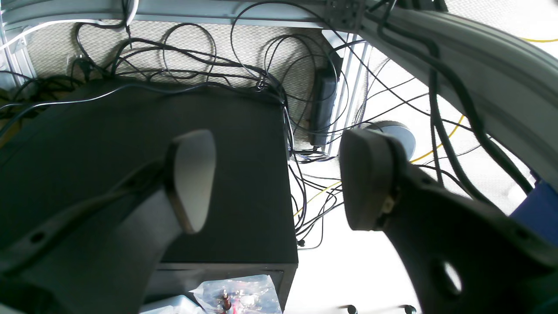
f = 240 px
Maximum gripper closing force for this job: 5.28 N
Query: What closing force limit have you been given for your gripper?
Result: The limit is 5.28 N.
Query: Find the real distance, not the image one, between the spot at pixel (111, 93) and the spot at pixel (255, 27). Give it in cm.
Result: 35.4 cm
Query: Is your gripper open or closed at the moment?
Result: It is open, with a clear gap between the two fingers.
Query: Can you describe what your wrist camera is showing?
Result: A large black box-like object sits on a white surface beside a metal frame and a tangle of dark cables, with a clear plastic bag at the bottom edge and two dark gripper fingers in the foreground.
Query: Quick one: depth of the spot at pixel (18, 196)? Give it in cm.
Result: 29.1 cm
Query: How far is the black box near (250, 174) away from the spot at pixel (18, 196)? Give it in cm.
Result: 29.3 cm
Query: I wonder if the spot at pixel (111, 93) is further away from the camera than the black box near (250, 174).
Result: yes
